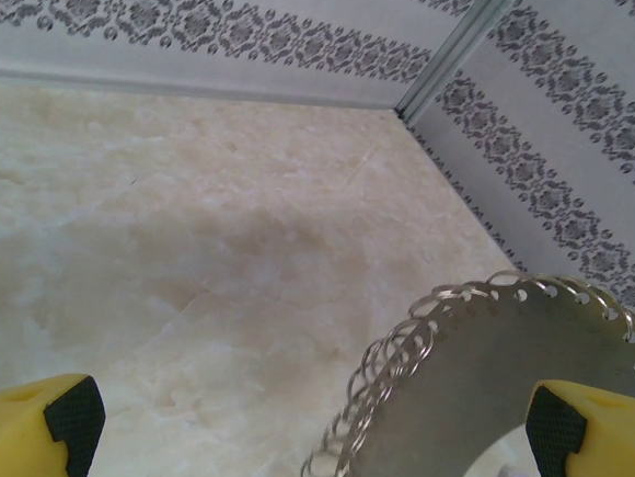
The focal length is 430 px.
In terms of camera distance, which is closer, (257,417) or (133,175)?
(257,417)

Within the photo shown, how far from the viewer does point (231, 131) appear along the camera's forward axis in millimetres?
512

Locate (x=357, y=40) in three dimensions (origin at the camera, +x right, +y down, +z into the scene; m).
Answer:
(0.059, -0.292, 0.635)

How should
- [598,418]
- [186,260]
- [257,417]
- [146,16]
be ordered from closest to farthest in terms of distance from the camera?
[598,418], [257,417], [186,260], [146,16]

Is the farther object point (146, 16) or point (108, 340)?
point (146, 16)

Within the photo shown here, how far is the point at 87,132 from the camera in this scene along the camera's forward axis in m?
0.403

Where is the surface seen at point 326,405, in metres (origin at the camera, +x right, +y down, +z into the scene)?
(0.008, 0.138, 0.355)

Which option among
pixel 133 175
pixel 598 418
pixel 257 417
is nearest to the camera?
pixel 598 418

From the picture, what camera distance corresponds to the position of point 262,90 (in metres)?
0.612

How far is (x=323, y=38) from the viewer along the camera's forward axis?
1.969 feet

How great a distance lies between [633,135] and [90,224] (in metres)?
0.677

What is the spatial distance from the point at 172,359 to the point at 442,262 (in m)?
0.369

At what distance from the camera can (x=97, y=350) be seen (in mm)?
294

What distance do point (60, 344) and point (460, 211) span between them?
22.08 inches

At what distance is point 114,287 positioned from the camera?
0.326 m

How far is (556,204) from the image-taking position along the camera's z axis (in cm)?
67.5

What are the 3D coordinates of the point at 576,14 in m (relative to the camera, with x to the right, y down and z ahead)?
(0.372, -0.321, 0.620)

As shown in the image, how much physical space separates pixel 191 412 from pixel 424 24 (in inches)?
25.58

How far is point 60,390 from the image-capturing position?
81mm

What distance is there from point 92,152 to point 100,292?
147 mm

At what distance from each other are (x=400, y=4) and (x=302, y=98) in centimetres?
19.1

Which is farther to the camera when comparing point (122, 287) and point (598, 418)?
point (122, 287)

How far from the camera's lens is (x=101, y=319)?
0.307 metres
